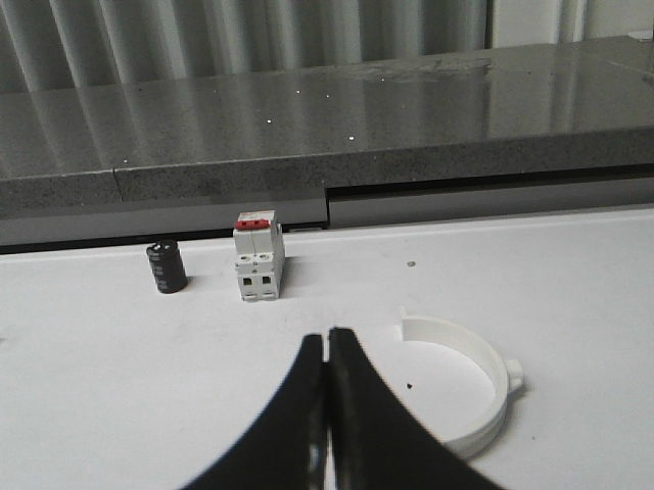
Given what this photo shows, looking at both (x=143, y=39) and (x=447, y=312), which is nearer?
(x=447, y=312)

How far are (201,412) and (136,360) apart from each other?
0.09m

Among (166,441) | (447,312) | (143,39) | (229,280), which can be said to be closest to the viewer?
(166,441)

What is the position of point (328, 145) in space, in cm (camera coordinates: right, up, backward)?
(0.5, 9.8, -56.4)

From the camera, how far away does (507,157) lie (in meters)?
0.53

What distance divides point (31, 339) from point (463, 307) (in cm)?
38.6

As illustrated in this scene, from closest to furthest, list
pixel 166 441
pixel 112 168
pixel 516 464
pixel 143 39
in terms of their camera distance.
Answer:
pixel 516 464, pixel 166 441, pixel 112 168, pixel 143 39

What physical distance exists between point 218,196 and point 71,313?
7.55 inches

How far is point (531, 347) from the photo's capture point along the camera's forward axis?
385mm

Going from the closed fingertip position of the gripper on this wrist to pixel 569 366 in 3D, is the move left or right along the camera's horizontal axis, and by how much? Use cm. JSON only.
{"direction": "right", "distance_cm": 17.3}

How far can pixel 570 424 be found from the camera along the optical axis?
319mm

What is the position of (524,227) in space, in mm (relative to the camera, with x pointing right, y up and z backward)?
(220, 7, -553)

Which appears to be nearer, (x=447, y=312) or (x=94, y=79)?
(x=447, y=312)

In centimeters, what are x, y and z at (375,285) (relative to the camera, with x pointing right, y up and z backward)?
(4.9, -5.0, -48.0)

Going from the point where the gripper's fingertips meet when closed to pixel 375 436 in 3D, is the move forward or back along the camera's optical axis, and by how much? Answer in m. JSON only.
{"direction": "back", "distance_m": 0.044}

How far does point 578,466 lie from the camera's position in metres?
0.29

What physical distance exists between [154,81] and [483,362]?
914mm

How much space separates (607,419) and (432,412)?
0.11 m

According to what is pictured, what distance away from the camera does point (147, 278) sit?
21.05 inches

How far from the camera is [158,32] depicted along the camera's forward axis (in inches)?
39.58

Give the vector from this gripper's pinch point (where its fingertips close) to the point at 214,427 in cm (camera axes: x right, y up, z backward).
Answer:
(-7.8, -10.0, -22.8)

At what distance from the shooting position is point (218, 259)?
0.56 metres

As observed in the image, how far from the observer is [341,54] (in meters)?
1.01

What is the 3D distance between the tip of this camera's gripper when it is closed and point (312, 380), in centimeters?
2.7

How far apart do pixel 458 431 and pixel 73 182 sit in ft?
1.55

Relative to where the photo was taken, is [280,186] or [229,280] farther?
[280,186]

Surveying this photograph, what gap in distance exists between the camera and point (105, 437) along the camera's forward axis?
0.35 m
